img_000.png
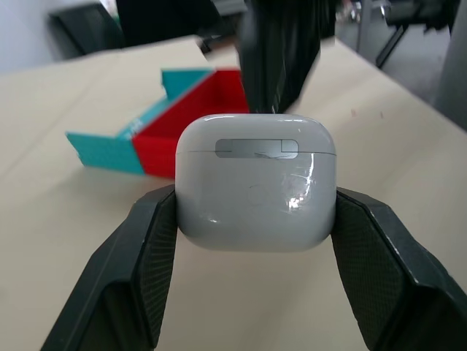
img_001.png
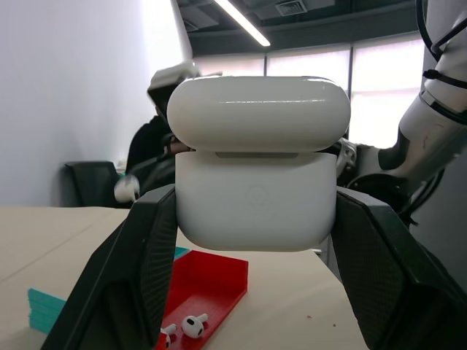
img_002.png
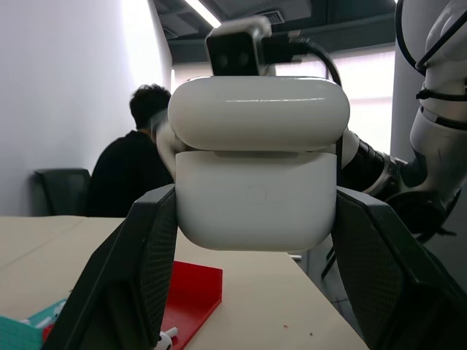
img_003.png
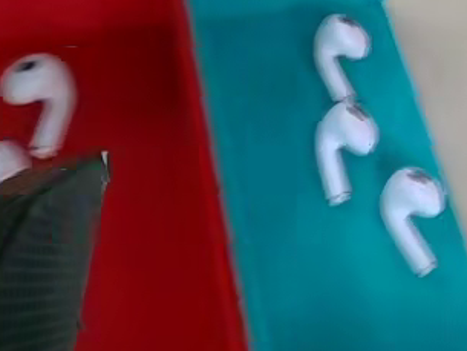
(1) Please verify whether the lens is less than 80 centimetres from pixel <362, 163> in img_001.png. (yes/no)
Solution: yes
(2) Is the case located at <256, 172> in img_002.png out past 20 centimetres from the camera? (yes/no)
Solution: no
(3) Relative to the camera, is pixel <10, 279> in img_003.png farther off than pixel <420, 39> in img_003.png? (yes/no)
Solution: no
